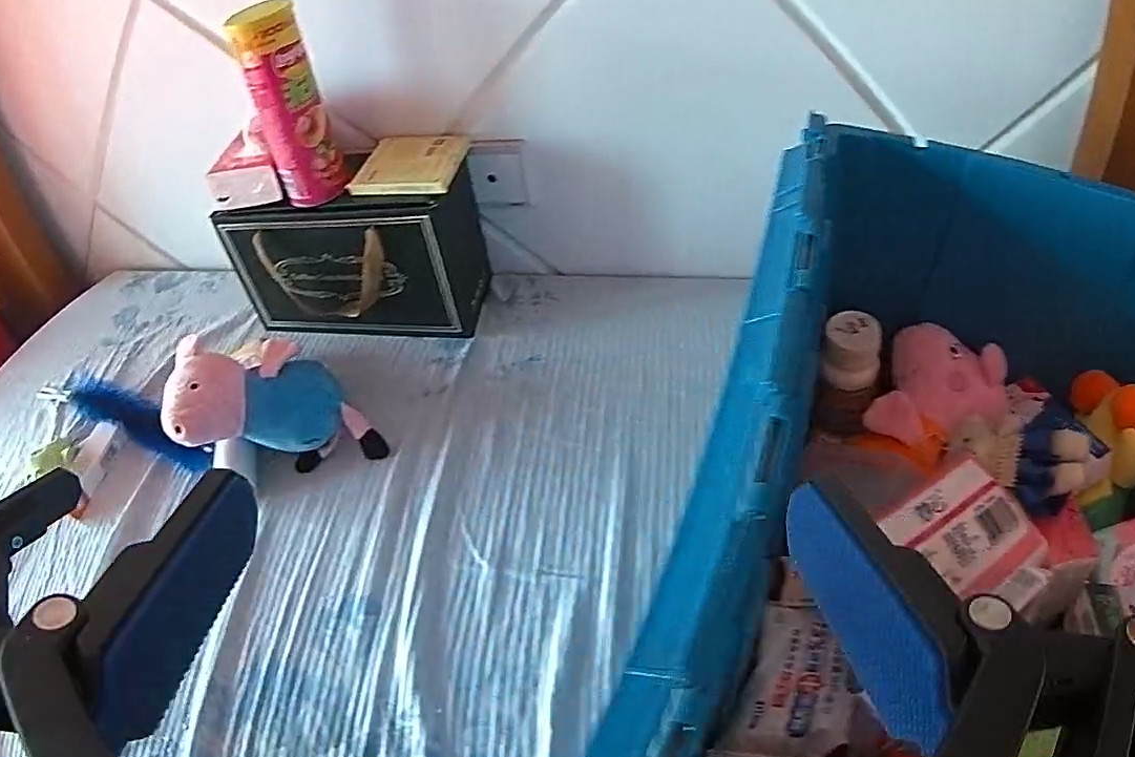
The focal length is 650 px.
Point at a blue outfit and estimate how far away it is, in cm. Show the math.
Location: (293, 412)
Edges: (290, 452), (295, 359)
Apparent span = √((295 - 290)² + (452 - 359)²) = 93 px
Actual span ≈ 9.0 cm
Depth = focal length × actual span / apparent span = 650 × 9.0 / 93 = 62.9 cm
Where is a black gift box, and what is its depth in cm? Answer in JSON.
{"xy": [351, 265], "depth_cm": 67.2}
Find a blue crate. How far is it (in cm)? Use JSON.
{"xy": [1045, 265], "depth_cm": 36.0}
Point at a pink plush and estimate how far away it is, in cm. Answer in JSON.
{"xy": [946, 383], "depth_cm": 39.2}
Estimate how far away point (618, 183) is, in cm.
69.0
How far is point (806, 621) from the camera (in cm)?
28.8
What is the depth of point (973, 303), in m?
0.408
